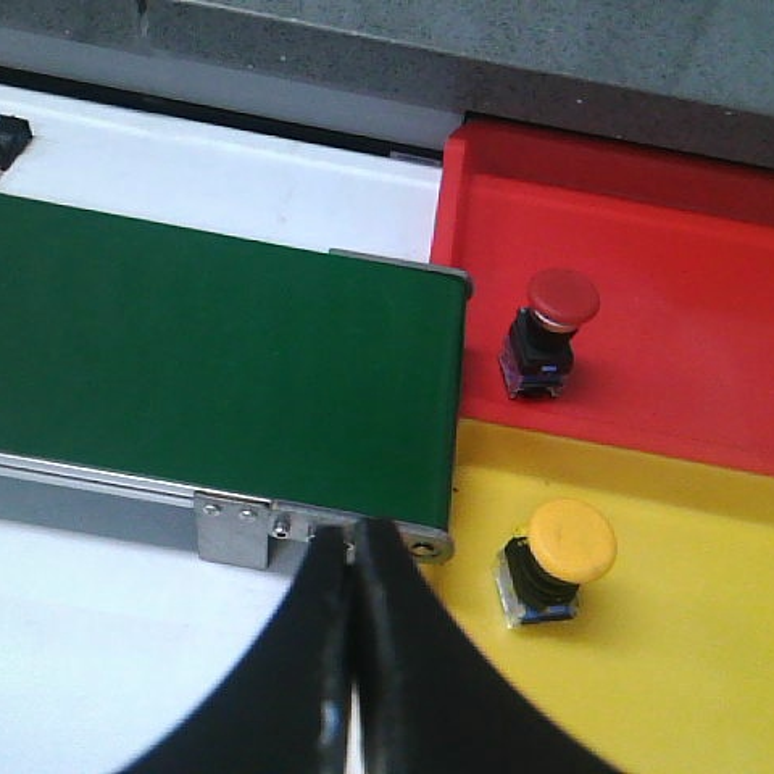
> Turn the image a quarter turn anticlockwise: which of the yellow button @ (573, 544) or the red button @ (561, 294) is then nearer the left-hand edge?
The red button.
> To bring the red button @ (561, 294) within the gripper's grasp, should the gripper travel toward the camera image's left side?
No.
> Suppose a sheet of paper hides the photo's right half. Would most of the yellow tray @ (716, 653) be hidden?
Yes.
> If you push the yellow button @ (573, 544) sideways from its left side, as seen from the camera, does it move toward the gripper or away from the gripper?
Away from the gripper.
> With the gripper at the image centre, which of its sides is less likely to bump the red button @ (561, 294), left or right?
Left.
